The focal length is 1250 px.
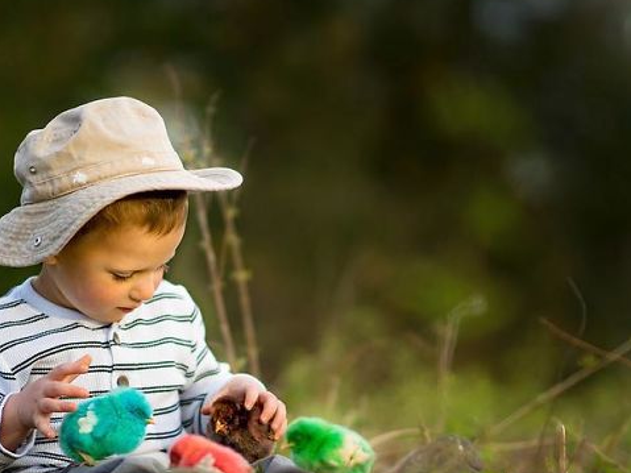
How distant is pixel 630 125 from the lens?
36.9ft

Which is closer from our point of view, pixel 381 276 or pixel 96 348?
pixel 96 348

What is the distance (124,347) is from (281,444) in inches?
26.7

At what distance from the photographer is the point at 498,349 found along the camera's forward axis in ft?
37.6

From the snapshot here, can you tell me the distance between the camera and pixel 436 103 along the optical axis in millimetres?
11837

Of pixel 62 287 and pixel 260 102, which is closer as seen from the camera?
pixel 62 287

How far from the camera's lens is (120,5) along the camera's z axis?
1120cm

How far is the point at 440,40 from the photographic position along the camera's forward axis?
11.9 metres

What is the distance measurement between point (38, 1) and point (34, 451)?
8660 mm

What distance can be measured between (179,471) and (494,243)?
9.33 meters

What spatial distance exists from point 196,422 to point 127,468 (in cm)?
51

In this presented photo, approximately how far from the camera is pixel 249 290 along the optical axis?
1051cm

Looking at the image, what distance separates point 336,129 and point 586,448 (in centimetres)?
795

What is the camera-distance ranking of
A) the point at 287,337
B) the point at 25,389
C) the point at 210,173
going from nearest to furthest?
the point at 25,389 < the point at 210,173 < the point at 287,337

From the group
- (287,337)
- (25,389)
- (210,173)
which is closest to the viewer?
(25,389)

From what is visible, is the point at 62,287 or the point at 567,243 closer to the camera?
the point at 62,287

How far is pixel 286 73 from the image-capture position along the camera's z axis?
11445 millimetres

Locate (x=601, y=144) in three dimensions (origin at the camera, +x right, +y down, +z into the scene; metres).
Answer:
(2.55, -0.82, 11.32)

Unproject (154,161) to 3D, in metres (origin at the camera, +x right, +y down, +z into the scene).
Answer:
(-0.38, -0.18, 2.91)

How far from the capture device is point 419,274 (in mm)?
11229

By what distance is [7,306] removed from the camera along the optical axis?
2.90 metres

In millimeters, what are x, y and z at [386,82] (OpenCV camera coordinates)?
(667, -1449, 11863)

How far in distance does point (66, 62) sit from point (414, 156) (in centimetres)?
338
